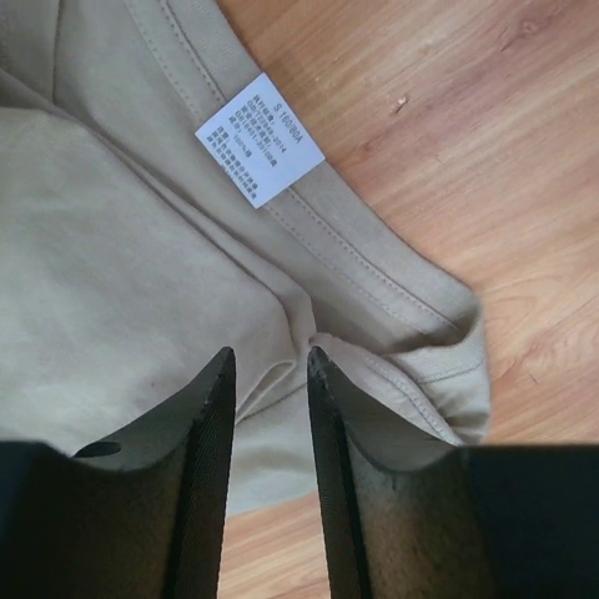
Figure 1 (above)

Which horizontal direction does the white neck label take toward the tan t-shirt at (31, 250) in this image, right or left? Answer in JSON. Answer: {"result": "left"}
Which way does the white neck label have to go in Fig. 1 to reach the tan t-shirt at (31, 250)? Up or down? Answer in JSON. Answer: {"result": "down"}
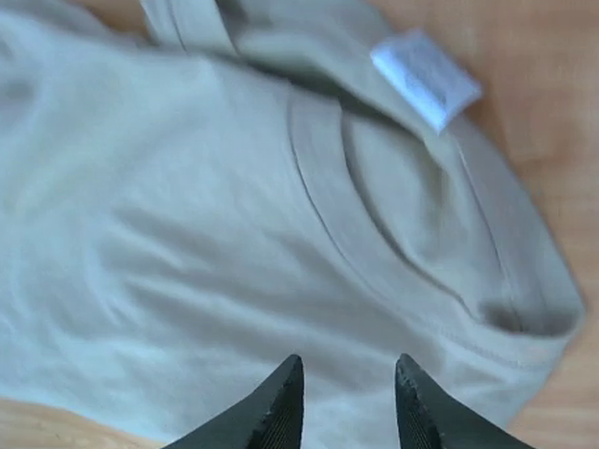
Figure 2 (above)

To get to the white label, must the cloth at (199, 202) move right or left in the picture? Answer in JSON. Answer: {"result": "right"}
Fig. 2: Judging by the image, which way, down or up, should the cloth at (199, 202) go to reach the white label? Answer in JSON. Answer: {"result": "up"}
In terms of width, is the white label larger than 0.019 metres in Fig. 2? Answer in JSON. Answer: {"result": true}
